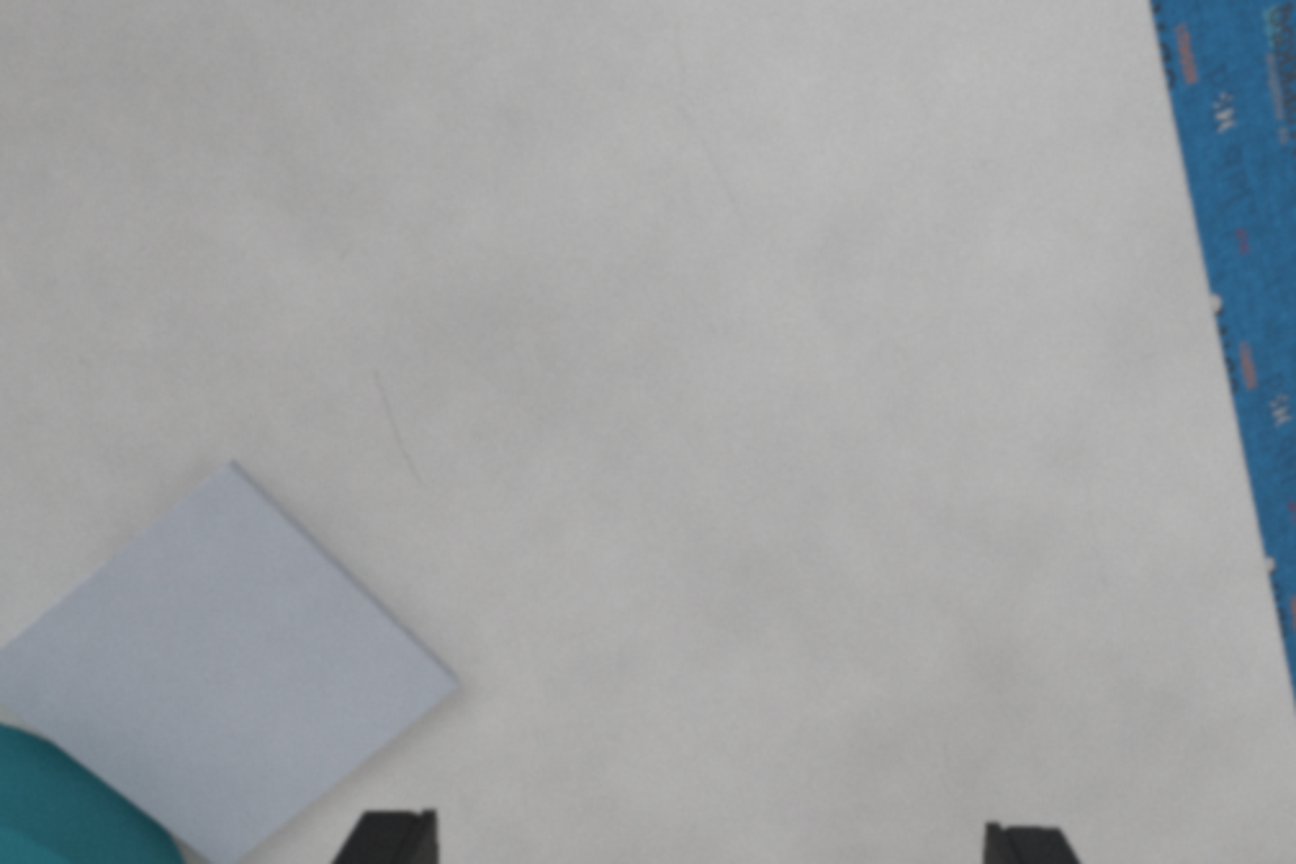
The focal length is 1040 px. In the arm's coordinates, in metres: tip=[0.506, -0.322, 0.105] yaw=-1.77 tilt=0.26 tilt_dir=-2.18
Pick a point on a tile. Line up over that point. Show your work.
Tile: at (219, 669)
Going straight down, the gripper lands at: (641, 655)
Offset right in the picture ≈ -0.077 m
Offset up in the picture ≈ 0.007 m
Picture right, in the arm's axes = (cos(yaw), sin(yaw)) = (cos(-1.77), sin(-1.77)) = (-0.198, -0.980)
Picture up, in the arm's axes = (-sin(yaw), cos(yaw)) = (0.980, -0.198)
Move = offset right × picture right + offset up × picture up = -0.077 × (-0.198, -0.980) + 0.007 × (0.980, -0.198) = (0.022, 0.074) m
Target = tip + move = (0.506, -0.322) + (0.022, 0.074) = (0.528, -0.248) m
Length of the move = √(0.022² + 0.074²) = 0.077 m
Lined up to begin with (within 0.02 m)? 0.077 ≥ 0.02, so no
